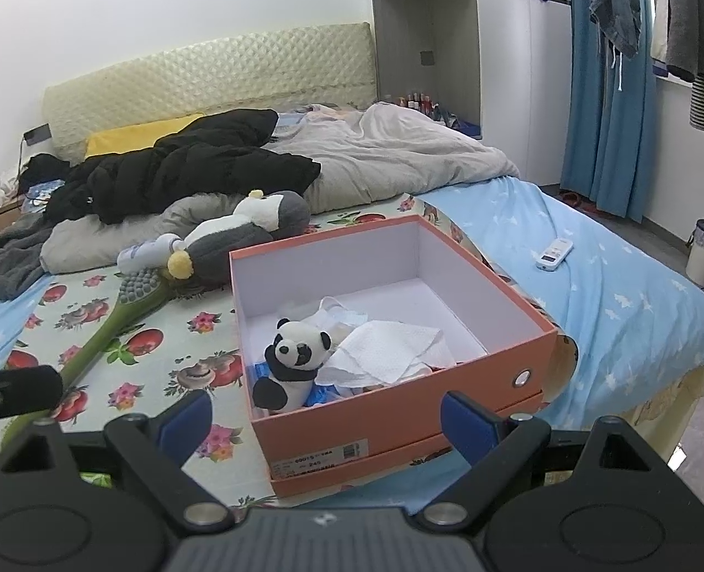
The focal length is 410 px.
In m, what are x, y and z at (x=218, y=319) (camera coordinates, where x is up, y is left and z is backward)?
(-0.054, 0.219, -0.649)

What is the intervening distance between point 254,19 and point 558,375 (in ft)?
7.283

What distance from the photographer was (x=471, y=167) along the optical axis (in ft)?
3.596

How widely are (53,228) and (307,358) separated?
1.066m

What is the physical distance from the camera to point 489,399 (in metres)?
0.387

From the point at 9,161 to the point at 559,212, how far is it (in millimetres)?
2515

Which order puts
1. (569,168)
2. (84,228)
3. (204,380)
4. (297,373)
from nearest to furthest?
(297,373), (204,380), (84,228), (569,168)

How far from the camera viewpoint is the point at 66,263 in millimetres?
819

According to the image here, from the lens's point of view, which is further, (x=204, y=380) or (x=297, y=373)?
(x=204, y=380)

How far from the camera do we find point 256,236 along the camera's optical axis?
0.730 metres

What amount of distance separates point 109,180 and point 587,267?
42.51 inches

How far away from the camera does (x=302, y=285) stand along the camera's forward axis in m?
0.645

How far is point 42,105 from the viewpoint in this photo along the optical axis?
1599 mm

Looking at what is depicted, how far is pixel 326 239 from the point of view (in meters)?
0.624

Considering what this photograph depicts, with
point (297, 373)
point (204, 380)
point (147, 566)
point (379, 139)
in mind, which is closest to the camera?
point (147, 566)

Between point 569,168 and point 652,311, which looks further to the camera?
point 569,168

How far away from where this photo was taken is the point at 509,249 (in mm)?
769

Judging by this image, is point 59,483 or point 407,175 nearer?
point 59,483

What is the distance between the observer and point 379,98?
2198 millimetres

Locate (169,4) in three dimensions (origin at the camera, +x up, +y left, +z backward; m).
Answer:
(1.511, 0.934, -1.636)

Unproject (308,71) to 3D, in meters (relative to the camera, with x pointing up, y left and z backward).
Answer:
(1.156, 0.217, -1.986)

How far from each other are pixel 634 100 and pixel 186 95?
241.2 cm

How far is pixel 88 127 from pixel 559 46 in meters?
2.683
